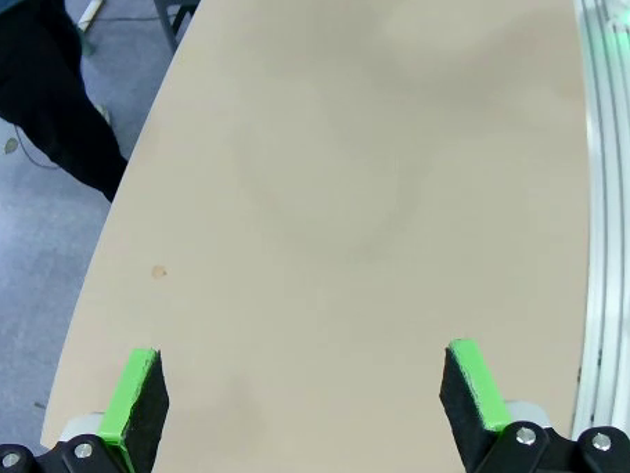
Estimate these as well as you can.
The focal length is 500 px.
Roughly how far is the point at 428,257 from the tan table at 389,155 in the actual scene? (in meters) approximately 0.137 m
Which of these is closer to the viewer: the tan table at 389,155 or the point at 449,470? the point at 449,470
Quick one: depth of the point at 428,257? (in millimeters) approximately 549 mm
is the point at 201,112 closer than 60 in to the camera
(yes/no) yes
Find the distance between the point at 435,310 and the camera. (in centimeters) approximately 52.7 cm
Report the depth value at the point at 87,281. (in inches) approximately 23.6 in
